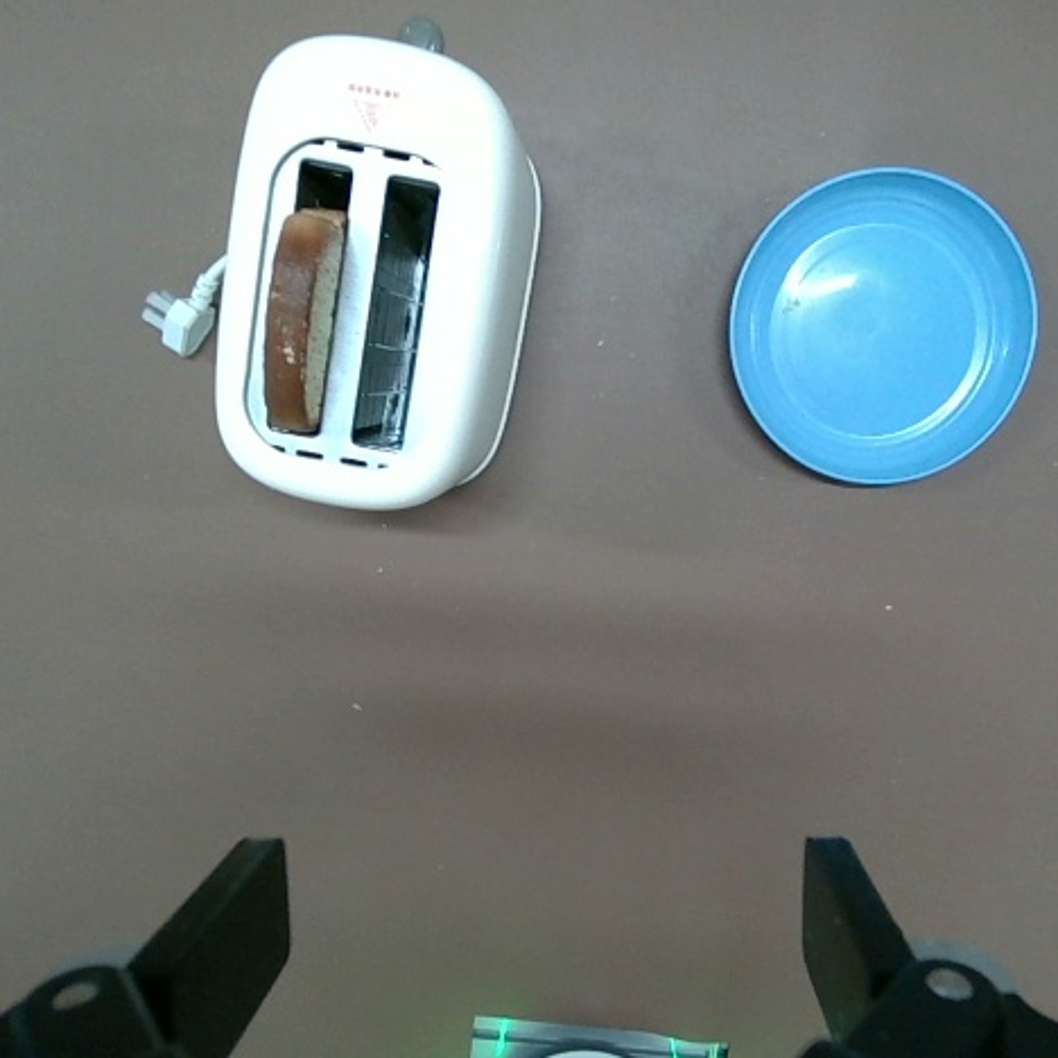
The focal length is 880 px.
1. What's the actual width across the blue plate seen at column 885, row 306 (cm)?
19.7
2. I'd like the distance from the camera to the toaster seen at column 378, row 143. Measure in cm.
40.7
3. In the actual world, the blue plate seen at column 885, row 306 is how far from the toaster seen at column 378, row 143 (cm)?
33.5
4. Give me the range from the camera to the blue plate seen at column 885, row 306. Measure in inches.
22.5
